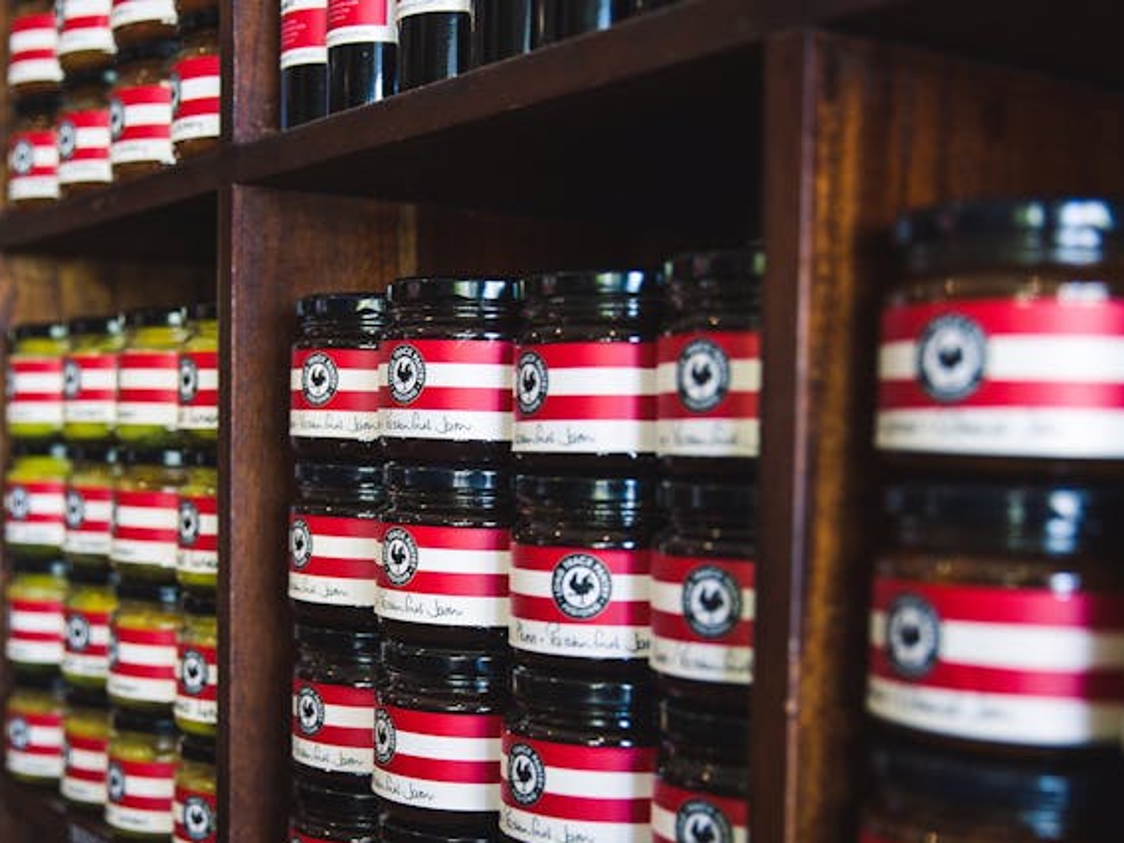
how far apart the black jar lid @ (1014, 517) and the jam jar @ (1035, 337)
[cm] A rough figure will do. 6
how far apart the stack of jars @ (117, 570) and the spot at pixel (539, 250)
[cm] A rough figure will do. 29
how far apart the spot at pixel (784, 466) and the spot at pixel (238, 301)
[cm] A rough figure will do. 41
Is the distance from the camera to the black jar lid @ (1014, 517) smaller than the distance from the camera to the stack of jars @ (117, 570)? yes
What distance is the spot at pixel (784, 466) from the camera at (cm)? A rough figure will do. 74
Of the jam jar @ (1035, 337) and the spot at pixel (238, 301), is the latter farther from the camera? yes
